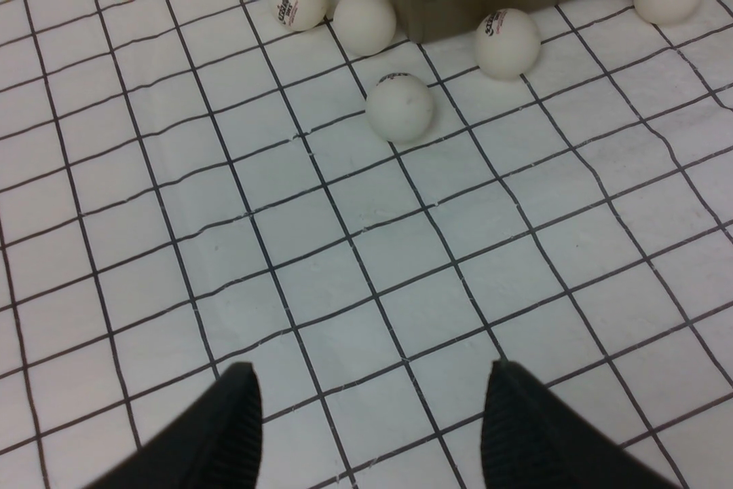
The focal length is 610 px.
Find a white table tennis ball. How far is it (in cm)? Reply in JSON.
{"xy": [507, 32], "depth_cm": 36.1}
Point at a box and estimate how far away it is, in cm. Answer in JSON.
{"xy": [419, 21], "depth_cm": 37.9}
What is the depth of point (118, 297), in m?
0.349
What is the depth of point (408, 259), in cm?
34.6
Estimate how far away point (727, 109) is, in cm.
37.2
